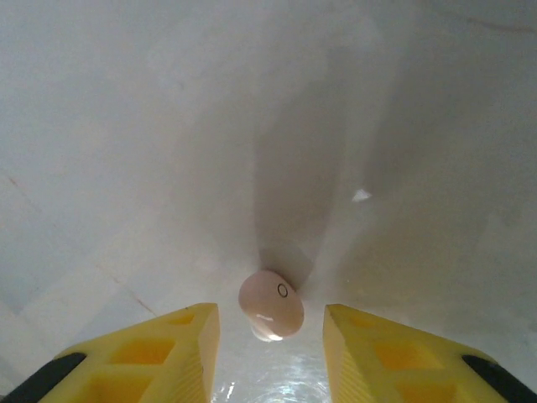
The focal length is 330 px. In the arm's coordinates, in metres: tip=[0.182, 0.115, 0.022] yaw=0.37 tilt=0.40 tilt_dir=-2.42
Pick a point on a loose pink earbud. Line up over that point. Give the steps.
Loose pink earbud: at (270, 305)
Where the gripper would land: (271, 319)
Gap right in the image: about 0.000 m
Gap up in the image: about 0.009 m
Image right, in the arm's axes = (cos(yaw), sin(yaw)) = (cos(0.37), sin(0.37)) = (0.932, 0.362)
Image up, in the arm's axes = (-sin(yaw), cos(yaw)) = (-0.362, 0.932)
Move = gap right * image right + gap up * image up = 0.000 * (0.932, 0.362) + 0.009 * (-0.362, 0.932) = (-0.003, 0.008) m
Goal = tip + move = (0.182, 0.115) + (-0.003, 0.008) = (0.179, 0.123) m
Distance to move = sqrt((-0.003)^2 + 0.008^2) = 0.009 m
Lined up already (within 0.02 m)? 0.009 < 0.02, so yes
